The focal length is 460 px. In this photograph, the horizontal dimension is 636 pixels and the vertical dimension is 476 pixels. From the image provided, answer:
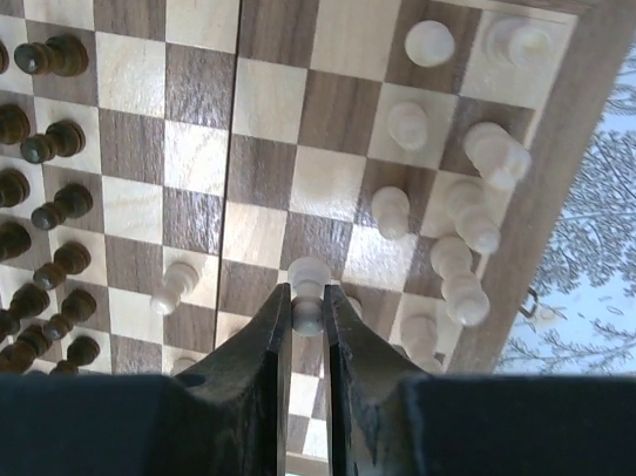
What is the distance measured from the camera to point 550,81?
173 mm

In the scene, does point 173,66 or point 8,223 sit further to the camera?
point 8,223

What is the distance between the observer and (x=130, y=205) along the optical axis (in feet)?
0.700

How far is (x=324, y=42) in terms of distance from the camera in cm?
17.5

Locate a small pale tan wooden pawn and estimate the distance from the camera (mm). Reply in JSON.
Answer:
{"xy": [308, 278], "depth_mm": 149}

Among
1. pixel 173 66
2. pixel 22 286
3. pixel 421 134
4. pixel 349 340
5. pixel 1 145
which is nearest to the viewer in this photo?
pixel 349 340

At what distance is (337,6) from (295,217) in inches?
3.43

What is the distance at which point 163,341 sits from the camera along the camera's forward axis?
9.69 inches

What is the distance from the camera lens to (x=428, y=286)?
0.216m

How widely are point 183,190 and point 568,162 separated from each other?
164 millimetres

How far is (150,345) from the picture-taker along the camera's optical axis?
24.8cm

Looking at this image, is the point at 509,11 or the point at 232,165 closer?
the point at 509,11

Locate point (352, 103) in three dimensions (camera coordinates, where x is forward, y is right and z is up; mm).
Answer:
(184, 14, 54)

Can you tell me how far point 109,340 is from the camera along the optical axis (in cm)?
25.1

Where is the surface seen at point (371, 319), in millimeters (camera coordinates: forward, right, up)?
(227, 26, -40)

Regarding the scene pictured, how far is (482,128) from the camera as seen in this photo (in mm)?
178

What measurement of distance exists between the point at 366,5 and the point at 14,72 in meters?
0.150

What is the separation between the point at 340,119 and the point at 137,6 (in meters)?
0.090
